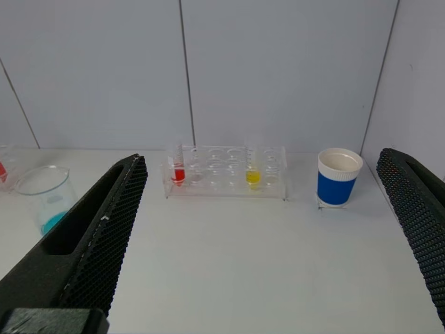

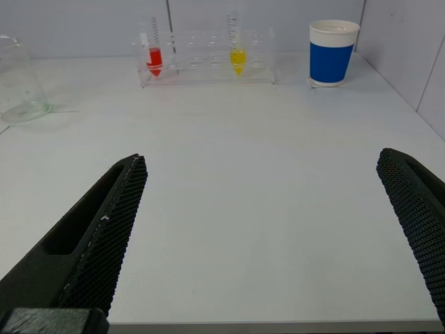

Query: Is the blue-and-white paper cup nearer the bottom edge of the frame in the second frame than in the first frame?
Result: no
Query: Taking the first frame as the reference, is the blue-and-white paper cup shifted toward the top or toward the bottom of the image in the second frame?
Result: toward the top
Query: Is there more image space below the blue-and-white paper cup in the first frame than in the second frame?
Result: no
